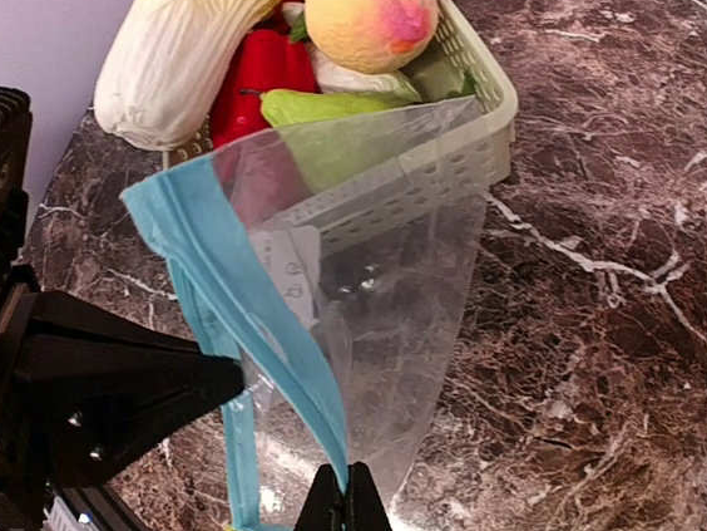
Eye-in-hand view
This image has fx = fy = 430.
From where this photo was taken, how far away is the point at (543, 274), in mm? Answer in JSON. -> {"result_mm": 233}
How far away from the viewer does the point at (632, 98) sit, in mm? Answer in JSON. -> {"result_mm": 233}
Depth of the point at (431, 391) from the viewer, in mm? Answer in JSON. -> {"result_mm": 237}
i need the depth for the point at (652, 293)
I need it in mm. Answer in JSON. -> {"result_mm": 204}
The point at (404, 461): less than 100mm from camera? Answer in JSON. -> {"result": false}
